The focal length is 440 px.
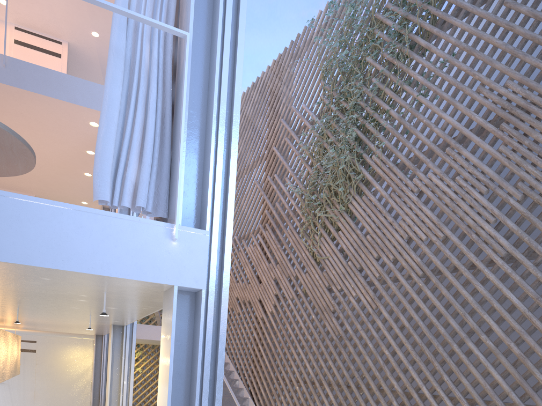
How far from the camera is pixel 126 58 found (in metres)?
1.49

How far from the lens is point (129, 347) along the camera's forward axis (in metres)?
2.84

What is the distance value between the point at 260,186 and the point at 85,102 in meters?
2.10

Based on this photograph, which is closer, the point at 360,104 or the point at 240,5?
the point at 240,5

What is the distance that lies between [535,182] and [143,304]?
1959mm

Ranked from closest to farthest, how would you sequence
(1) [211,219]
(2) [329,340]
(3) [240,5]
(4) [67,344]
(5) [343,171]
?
(1) [211,219]
(3) [240,5]
(2) [329,340]
(5) [343,171]
(4) [67,344]

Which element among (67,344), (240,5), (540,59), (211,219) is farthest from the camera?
(67,344)

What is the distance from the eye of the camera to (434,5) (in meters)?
3.43

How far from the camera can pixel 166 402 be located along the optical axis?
1124mm

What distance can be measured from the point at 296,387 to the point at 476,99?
7.61 feet

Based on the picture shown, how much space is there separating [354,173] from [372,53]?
92 cm

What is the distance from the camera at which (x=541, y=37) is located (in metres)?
2.63

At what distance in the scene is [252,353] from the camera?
14.1 feet

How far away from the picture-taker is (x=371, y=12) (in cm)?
409

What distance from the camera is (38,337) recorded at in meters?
5.84

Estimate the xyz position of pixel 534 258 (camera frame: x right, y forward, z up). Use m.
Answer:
(1.37, 2.36, -0.27)

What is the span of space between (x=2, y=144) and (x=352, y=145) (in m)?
2.48

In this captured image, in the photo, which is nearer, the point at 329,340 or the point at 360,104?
the point at 329,340

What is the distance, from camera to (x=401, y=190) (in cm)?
317

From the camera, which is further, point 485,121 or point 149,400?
point 149,400

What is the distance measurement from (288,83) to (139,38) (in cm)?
365

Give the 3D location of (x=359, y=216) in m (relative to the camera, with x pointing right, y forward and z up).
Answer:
(0.65, 3.44, -0.10)

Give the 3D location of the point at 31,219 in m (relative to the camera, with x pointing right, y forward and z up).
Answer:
(-0.57, 1.13, -0.04)
